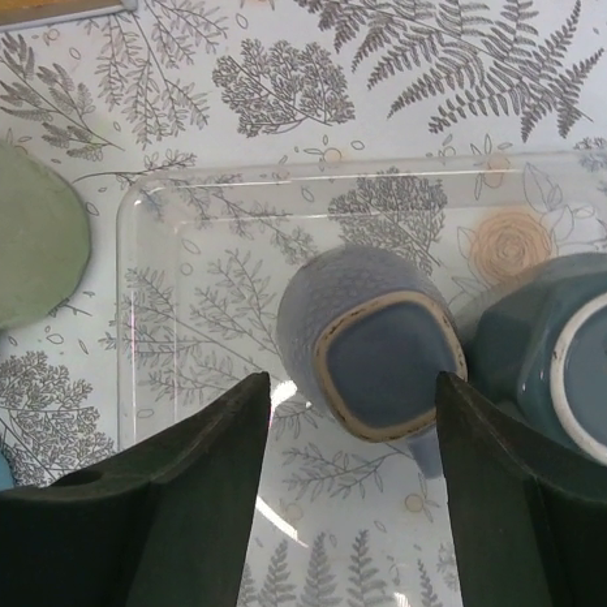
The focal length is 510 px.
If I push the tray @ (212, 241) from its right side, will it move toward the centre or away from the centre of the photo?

away from the centre

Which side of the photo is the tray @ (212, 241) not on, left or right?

right

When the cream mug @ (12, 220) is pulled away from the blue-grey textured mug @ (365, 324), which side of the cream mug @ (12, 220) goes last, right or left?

right

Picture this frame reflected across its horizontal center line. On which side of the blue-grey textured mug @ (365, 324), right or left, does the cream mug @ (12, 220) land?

left

